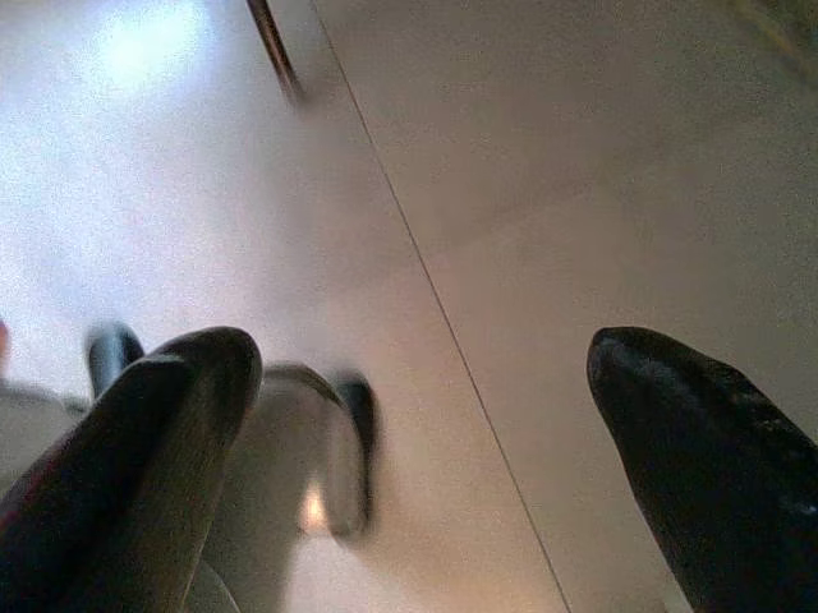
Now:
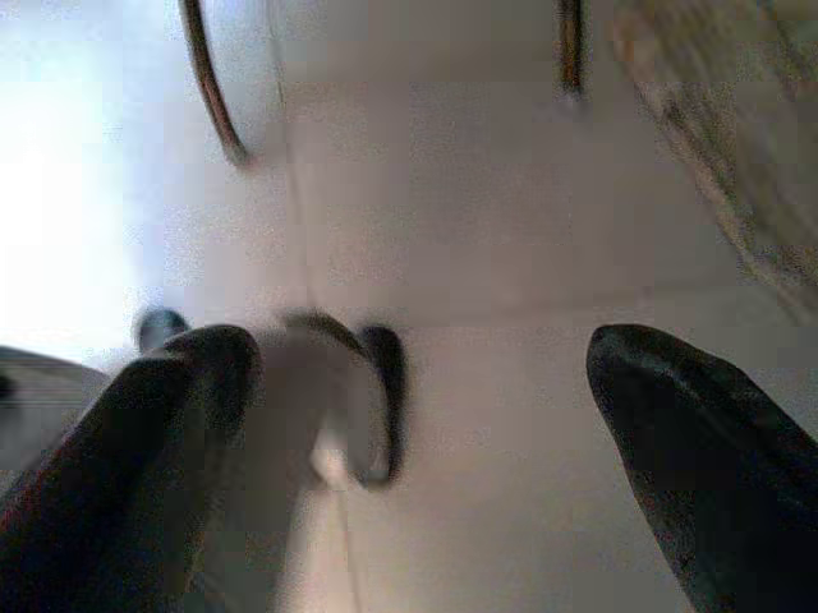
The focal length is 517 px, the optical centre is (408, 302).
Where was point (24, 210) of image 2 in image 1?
[107, 209]
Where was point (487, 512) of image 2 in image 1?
hidden
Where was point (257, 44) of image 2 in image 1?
out of view
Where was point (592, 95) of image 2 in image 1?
out of view
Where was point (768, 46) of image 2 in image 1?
out of view
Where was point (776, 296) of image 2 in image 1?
out of view
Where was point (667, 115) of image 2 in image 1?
out of view
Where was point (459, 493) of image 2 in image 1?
hidden
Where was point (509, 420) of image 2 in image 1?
[638, 275]
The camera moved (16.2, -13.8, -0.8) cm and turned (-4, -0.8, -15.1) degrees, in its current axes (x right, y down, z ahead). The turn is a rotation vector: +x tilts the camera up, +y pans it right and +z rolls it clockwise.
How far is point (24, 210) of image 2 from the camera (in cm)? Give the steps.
Match in image 1: (107, 209)
Lens distortion: small
With the camera's turn undone = (107, 209) rotated by (4, 0.8, 15.1) degrees = (150, 97)
Parallax in x = 150 − 24 = 126 px
Pixels from centre = 150 − 408 = -258 px
Depth = (focal length × move right − pixels from centre × move ahead) ÷ parallax = (517 × 16.2 − (-258) × (-0.8)) ÷ 126 = (8375.4 − 206.4) ÷ 126 = 8169 ÷ 126 = 64.8 cm
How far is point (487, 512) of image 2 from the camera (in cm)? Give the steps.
Match in image 1: hidden, so can't triangulate
Estimated depth ≈ 60.3 cm
